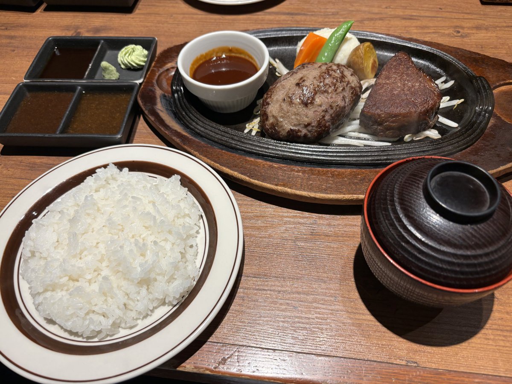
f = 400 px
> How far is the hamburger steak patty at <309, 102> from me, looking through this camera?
0.307 meters.
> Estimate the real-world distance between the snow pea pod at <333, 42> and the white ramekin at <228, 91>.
0.109 meters.
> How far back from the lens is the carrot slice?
0.368 meters.
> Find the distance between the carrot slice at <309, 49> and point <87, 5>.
0.292 meters.
